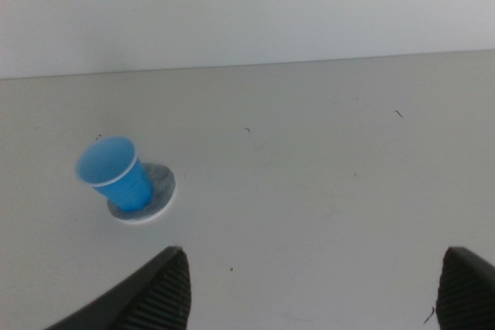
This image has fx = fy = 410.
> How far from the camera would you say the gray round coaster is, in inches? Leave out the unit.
21.3
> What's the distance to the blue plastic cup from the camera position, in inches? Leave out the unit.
18.0
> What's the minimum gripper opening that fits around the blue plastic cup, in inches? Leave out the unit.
2.4
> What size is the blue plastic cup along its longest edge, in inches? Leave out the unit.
3.5
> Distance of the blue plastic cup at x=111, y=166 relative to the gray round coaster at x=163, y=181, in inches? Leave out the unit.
3.6
